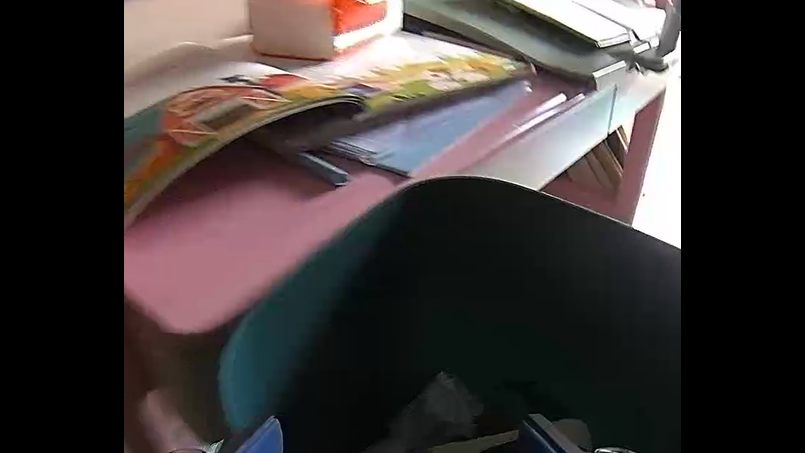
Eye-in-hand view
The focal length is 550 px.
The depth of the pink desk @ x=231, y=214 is 0.287 m.
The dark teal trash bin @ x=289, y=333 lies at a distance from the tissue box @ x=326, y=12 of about 0.288 m.
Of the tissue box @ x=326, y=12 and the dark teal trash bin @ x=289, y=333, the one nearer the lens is the dark teal trash bin.
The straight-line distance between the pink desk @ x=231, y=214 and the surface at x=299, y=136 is 0.073 m.
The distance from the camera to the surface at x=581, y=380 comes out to 0.343 m.
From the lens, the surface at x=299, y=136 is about 0.333 m away.
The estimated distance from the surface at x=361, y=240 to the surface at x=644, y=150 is 1.039 m.
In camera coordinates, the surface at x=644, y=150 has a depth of 1.141 m.
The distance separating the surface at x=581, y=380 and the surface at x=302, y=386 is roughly 0.186 m.
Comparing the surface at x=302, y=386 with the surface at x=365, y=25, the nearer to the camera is the surface at x=302, y=386.
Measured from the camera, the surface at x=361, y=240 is 0.286 m away.
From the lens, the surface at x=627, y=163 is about 1.190 m away.
